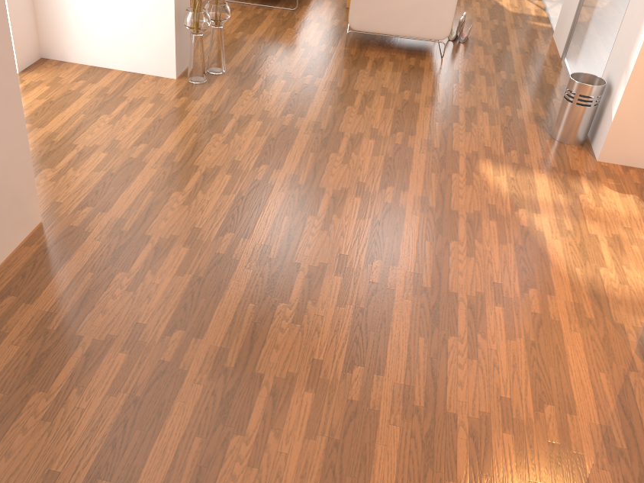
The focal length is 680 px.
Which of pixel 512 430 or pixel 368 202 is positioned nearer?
pixel 512 430

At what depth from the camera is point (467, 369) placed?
2.96 meters

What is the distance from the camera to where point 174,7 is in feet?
16.2

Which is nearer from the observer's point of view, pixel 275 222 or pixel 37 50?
pixel 275 222

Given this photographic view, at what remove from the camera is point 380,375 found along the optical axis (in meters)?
2.88

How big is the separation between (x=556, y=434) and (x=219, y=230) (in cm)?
193

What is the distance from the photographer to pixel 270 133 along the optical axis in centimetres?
465

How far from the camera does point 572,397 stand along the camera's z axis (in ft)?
9.48

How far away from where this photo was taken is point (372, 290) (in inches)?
132

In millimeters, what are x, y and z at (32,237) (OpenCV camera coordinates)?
(-1479, -20, 3401)

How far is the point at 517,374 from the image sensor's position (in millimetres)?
2972

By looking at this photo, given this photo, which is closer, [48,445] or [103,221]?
[48,445]

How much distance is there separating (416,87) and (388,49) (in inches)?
34.1

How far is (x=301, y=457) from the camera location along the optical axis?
2.48 m

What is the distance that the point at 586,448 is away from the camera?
2.67 metres

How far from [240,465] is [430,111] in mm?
3504

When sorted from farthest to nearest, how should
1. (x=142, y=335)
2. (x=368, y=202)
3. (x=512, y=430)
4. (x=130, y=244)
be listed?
(x=368, y=202), (x=130, y=244), (x=142, y=335), (x=512, y=430)

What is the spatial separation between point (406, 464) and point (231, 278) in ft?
4.17

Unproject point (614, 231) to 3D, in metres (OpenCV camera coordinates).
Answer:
(1.72, -0.06, 4.05)

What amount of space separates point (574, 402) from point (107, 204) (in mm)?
2558

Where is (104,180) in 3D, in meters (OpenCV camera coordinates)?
(-1.28, -0.36, 3.92)

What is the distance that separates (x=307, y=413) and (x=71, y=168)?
7.43 feet

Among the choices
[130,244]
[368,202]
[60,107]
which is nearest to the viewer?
[130,244]
